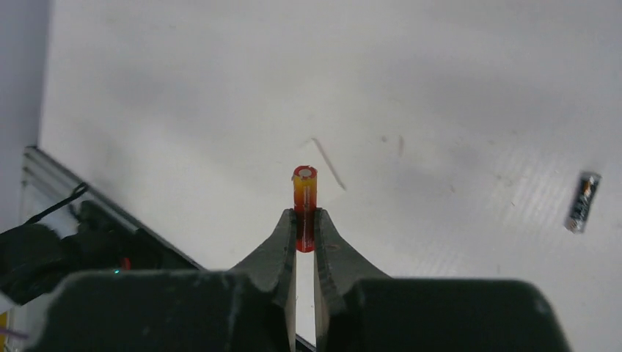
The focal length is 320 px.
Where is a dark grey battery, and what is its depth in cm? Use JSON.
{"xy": [590, 177], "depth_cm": 22.0}
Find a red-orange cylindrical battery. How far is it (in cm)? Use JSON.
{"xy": [305, 174], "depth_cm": 13.2}
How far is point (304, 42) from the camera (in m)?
0.316
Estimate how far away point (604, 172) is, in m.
0.219
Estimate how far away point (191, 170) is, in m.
0.406
